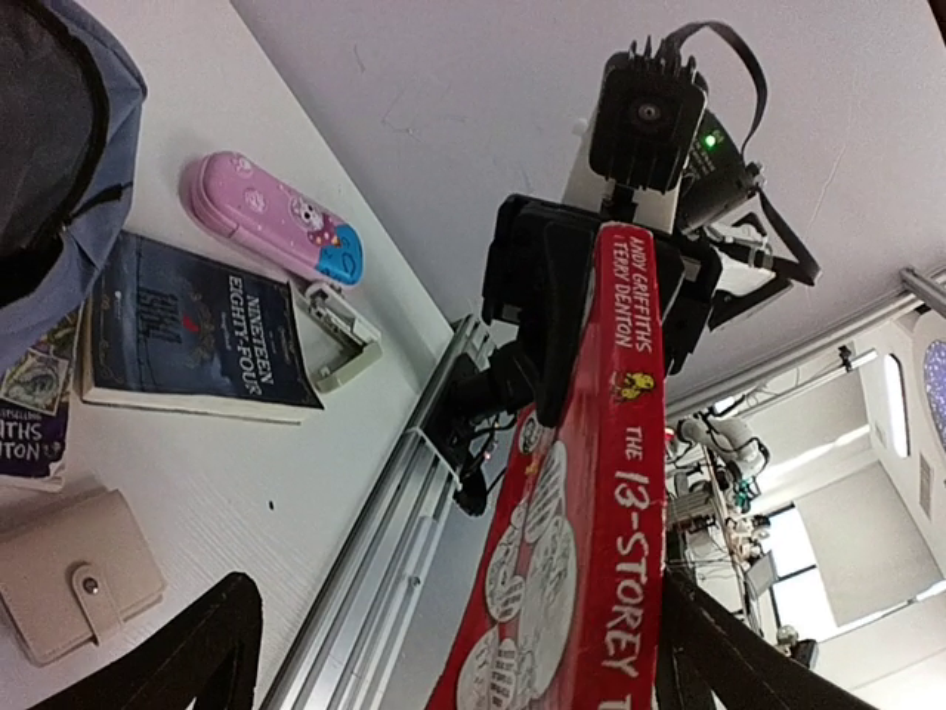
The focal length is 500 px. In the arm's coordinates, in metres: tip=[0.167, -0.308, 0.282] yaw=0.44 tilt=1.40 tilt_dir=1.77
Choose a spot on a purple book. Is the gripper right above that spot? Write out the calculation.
Purple book: pixel (37, 383)
Going straight down, the gripper lands at: (85, 637)
Gap right in the picture ~ -0.093 m
Gap up in the picture ~ 0.120 m
Picture right, in the arm's axes = (cos(yaw), sin(yaw)) = (cos(0.44), sin(0.44)) = (0.905, 0.426)
Picture up, in the arm's axes = (-sin(yaw), cos(yaw)) = (-0.426, 0.905)
Move = gap right * picture right + gap up * picture up = -0.093 * (0.905, 0.426) + 0.120 * (-0.426, 0.905) = (-0.135, 0.069) m
Target = tip + move = (0.167, -0.308) + (-0.135, 0.069) = (0.032, -0.239) m
Length of the move = sqrt((-0.135)**2 + 0.069**2) = 0.152 m
Lined up (within 0.02 m)? 0.152 >= 0.02, so no
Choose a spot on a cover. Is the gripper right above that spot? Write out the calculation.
Cover: pixel (185, 324)
Going straight down, the gripper lands at: (85, 637)
Gap right in the picture ~ -0.024 m (measured parallel to the ground, though from here the point appears right of the landing spot)
Gap up in the picture ~ 0.242 m
Picture right, in the arm's axes = (cos(yaw), sin(yaw)) = (cos(0.44), sin(0.44)) = (0.905, 0.426)
Picture up, in the arm's axes = (-sin(yaw), cos(yaw)) = (-0.426, 0.905)
Move = gap right * picture right + gap up * picture up = -0.024 * (0.905, 0.426) + 0.242 * (-0.426, 0.905) = (-0.125, 0.209) m
Target = tip + move = (0.167, -0.308) + (-0.125, 0.209) = (0.042, -0.099) m
Length of the move = sqrt((-0.125)**2 + 0.209**2) = 0.244 m
Lined up (within 0.02 m)? 0.244 >= 0.02, so no
